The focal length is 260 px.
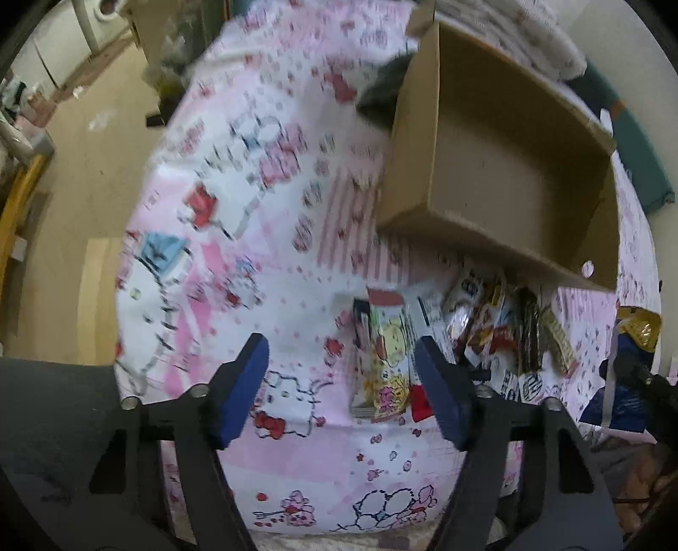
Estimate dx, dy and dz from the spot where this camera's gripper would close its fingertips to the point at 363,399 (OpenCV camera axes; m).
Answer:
(0.017, 0.058, 0.042)

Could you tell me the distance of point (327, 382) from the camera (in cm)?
18.1

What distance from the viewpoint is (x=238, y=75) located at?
9.61 inches

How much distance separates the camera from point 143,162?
0.669 meters

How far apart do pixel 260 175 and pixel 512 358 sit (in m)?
0.299

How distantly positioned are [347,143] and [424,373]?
0.735ft

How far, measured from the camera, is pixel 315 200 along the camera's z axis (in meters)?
0.214

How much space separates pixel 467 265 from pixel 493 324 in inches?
2.50

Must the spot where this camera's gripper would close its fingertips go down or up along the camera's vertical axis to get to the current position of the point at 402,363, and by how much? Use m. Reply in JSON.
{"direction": "down", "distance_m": 0.030}

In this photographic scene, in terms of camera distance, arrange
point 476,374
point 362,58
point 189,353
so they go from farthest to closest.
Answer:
1. point 362,58
2. point 476,374
3. point 189,353

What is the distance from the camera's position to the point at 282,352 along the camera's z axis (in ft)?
0.597

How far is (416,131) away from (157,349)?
24.9cm

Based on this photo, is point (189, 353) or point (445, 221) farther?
point (189, 353)

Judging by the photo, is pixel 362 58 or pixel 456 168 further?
pixel 362 58

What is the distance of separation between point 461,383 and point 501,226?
0.756 ft

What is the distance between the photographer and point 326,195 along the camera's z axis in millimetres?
217

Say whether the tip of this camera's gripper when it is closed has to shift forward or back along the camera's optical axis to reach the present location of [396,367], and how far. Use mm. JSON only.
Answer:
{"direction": "forward", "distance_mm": 39}

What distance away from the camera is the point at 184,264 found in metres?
0.180

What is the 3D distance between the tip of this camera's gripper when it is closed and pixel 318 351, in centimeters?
6.4

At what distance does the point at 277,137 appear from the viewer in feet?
0.741

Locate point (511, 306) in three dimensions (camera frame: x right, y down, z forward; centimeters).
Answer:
(18.3, 3.7, 23.6)

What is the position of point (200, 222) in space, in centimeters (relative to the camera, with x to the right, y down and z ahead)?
(-11.5, -4.0, 19.1)

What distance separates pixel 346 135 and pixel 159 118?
506 mm

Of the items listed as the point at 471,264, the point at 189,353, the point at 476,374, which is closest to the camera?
the point at 189,353

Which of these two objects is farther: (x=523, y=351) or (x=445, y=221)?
(x=523, y=351)

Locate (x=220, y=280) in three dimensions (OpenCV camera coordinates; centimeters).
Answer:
(-9.0, 0.7, 18.3)

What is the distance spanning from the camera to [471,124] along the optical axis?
0.794ft
